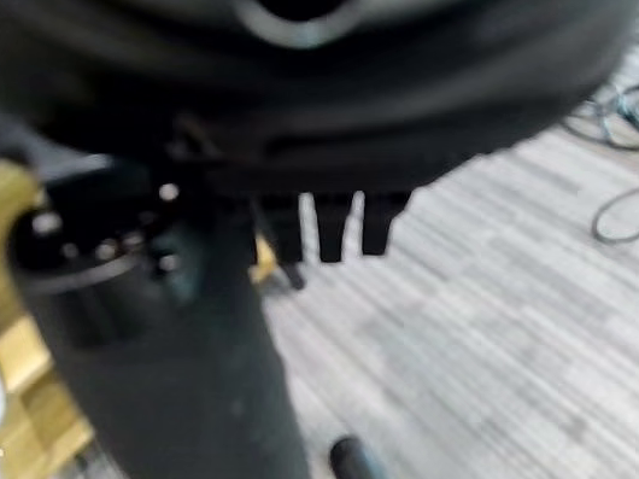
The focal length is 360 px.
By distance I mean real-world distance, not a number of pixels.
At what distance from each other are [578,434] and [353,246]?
444mm

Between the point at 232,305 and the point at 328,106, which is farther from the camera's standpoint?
the point at 232,305

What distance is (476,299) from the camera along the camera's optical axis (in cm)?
59.6

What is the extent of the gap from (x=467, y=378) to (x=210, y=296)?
1.870ft

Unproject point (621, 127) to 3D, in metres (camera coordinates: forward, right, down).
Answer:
(0.681, 0.566, -0.209)

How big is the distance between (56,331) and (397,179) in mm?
62

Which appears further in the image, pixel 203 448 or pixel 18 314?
pixel 18 314

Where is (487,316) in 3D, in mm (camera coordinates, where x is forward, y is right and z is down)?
(579, 274, 127)

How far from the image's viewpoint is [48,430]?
0.535 meters

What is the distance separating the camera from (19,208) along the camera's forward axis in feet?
1.665

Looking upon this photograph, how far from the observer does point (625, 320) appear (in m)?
0.530

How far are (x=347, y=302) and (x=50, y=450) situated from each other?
510 mm

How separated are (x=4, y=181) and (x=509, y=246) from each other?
761mm

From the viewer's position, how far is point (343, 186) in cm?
6.3

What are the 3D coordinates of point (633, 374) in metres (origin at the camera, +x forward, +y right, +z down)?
(0.495, 0.448, 0.192)

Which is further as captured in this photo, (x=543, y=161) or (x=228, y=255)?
(x=543, y=161)

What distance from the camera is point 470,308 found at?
1.941 feet

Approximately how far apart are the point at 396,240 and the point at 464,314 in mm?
180

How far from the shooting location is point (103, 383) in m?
0.065

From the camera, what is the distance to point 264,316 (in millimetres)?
88

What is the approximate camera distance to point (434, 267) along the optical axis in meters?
0.640

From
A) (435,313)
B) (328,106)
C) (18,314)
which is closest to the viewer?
(328,106)

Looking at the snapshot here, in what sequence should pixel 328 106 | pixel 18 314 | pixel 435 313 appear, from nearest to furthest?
1. pixel 328 106
2. pixel 18 314
3. pixel 435 313
